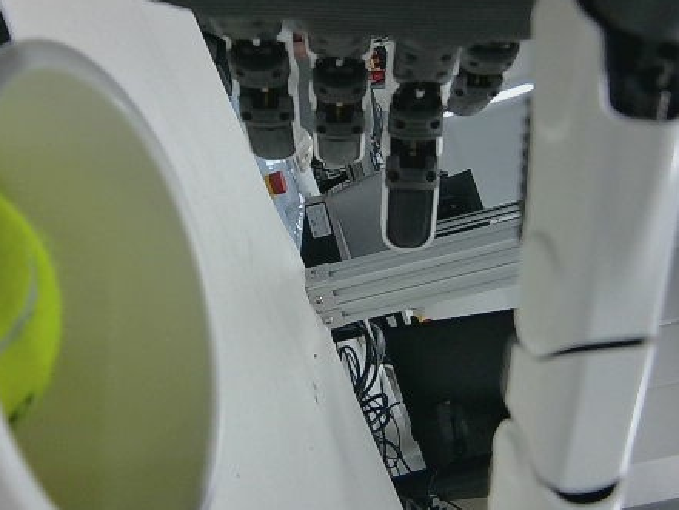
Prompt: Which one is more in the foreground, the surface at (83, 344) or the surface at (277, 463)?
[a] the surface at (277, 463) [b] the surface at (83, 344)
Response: [b] the surface at (83, 344)

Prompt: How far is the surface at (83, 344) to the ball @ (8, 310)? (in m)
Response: 0.03 m

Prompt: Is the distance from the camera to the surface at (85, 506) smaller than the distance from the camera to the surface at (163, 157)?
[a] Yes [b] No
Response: [a] Yes

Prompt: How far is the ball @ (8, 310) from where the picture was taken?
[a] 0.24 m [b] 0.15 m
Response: [b] 0.15 m

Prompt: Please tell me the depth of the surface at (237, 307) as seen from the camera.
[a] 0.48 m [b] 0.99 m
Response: [a] 0.48 m

